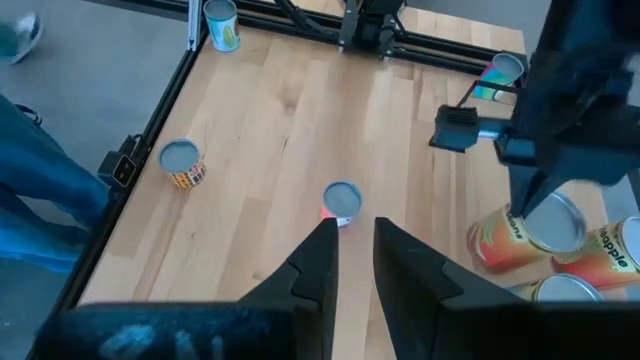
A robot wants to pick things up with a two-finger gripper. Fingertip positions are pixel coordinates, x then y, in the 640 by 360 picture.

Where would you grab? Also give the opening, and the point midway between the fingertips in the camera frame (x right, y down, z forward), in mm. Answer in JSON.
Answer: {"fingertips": [[316, 194], [363, 214]], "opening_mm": 86, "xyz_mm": [38, 46, 550]}

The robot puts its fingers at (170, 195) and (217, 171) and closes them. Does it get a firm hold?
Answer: No

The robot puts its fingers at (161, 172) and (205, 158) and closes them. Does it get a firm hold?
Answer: Yes

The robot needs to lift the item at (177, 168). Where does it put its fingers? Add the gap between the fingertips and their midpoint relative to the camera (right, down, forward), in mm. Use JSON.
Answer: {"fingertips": [[160, 177], [207, 153]], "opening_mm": 86, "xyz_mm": [-230, -22, 549]}

